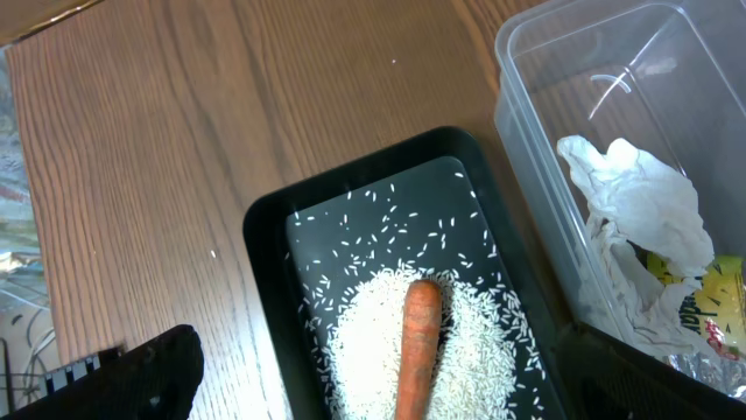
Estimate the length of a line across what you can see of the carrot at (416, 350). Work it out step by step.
True size ~ 2.4 cm
Edge pixels: (403, 349), (436, 352)
Size in pixels = sqrt((436 - 403)**2 + (352 - 349)**2) = 33 px
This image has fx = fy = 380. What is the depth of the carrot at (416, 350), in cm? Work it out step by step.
Depth = focal length * true size / size in pixels = 380 * 2.4 / 33 = 27.6 cm
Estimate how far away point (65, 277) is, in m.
0.35
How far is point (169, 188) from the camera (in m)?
0.35
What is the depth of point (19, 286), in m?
0.81
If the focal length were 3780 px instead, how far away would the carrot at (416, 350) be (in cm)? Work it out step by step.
Depth = focal length * true size / size in pixels = 3780 * 2.4 / 33 = 274.9 cm
